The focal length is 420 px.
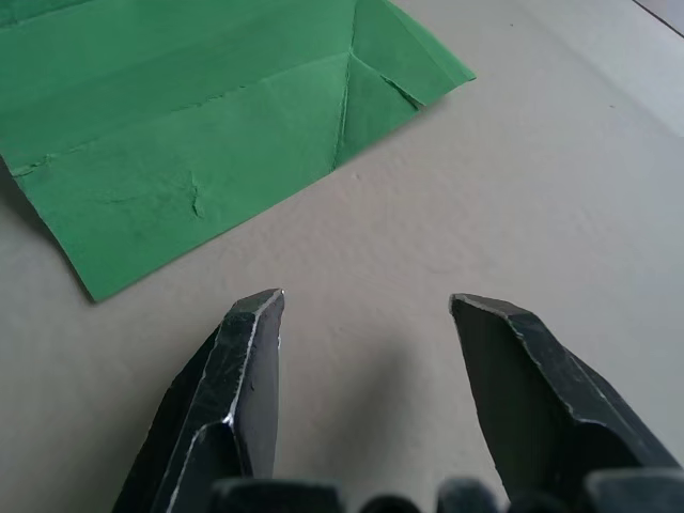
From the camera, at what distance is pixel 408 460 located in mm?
100

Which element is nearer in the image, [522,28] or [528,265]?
[528,265]

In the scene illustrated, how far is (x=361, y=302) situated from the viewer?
120mm

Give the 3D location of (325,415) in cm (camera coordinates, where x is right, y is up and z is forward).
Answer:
(-0.4, -4.0, 10.3)

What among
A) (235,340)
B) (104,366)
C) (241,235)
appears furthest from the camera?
(241,235)

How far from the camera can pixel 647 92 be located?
0.629ft

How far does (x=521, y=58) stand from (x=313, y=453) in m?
0.183

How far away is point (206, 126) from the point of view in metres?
0.137

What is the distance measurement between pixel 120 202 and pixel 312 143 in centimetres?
6.4

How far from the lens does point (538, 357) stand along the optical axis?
0.066m

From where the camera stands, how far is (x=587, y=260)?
143 millimetres

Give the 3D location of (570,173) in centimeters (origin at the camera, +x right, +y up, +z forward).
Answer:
(8.8, 3.1, 16.0)

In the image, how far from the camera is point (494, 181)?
15.2cm

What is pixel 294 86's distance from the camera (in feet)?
0.505

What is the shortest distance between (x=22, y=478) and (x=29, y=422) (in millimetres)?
11

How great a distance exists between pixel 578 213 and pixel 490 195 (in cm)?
3.5

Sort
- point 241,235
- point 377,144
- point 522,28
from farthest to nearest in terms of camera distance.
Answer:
point 522,28 > point 377,144 > point 241,235

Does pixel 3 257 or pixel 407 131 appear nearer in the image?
pixel 3 257

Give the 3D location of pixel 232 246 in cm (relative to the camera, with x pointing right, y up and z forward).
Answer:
(-3.2, 0.2, 12.2)

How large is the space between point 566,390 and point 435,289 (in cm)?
6.7

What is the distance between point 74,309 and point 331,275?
0.068m

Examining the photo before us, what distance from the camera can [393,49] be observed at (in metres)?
0.169

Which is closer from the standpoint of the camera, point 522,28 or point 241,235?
point 241,235
